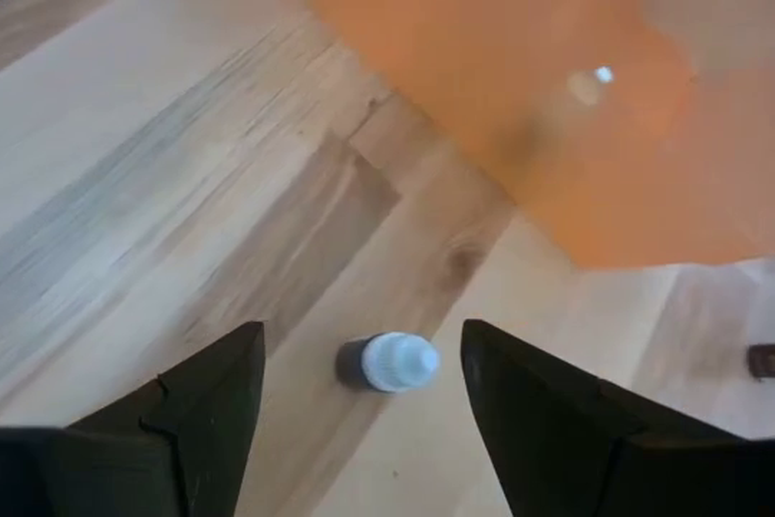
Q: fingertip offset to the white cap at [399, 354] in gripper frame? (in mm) 11 millimetres right, 13 millimetres down, 17 millimetres forward
